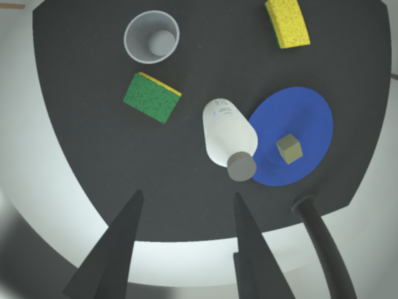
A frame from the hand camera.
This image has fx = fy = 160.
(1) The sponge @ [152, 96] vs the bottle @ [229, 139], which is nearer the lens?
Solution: the bottle
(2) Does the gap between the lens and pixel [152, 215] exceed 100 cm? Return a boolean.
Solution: false
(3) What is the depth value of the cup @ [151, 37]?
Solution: 24.1 cm
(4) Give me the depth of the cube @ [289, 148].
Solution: 31.1 cm
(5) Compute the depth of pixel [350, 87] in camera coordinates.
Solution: 27.7 cm
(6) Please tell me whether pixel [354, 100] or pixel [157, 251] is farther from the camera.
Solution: pixel [157, 251]
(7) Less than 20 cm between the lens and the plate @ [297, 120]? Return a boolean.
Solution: false
